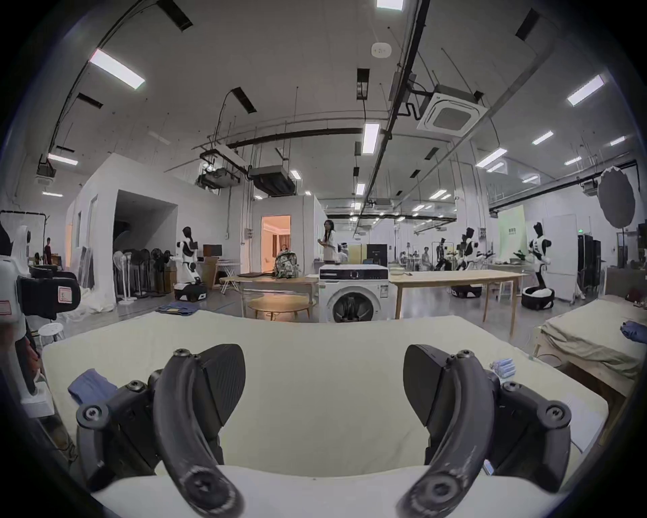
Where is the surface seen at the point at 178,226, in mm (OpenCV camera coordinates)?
(-3944, -880, 4203)

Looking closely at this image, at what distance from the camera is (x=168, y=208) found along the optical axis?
416.2 centimetres

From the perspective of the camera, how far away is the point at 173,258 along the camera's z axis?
10.612ft

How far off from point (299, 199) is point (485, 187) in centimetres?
696.1

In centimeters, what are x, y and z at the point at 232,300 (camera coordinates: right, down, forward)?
(-194.8, 88.9, 376.3)

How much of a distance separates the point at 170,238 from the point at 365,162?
26.851 ft

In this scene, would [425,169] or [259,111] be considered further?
[425,169]

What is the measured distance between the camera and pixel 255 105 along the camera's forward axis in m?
4.195

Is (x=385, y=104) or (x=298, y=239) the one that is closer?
(x=385, y=104)

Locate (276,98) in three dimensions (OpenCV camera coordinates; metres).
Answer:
(-1.303, -4.491, 4.018)

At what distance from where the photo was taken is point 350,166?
27.801ft

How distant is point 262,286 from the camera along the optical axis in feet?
5.748

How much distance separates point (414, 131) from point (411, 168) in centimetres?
297.6

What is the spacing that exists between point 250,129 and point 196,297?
18.010 ft

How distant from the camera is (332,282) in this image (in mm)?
1580

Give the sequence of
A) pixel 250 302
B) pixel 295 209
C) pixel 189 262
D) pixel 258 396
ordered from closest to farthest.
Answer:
1. pixel 258 396
2. pixel 250 302
3. pixel 189 262
4. pixel 295 209

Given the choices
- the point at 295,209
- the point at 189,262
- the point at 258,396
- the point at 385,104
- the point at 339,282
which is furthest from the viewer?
the point at 295,209

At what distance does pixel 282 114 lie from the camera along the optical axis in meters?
4.755

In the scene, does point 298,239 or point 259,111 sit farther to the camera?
point 298,239

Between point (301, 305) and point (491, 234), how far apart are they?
6931mm

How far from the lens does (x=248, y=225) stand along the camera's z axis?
6.581 m

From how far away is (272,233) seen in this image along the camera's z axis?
709.2 cm

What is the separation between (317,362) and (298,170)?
951.1 cm
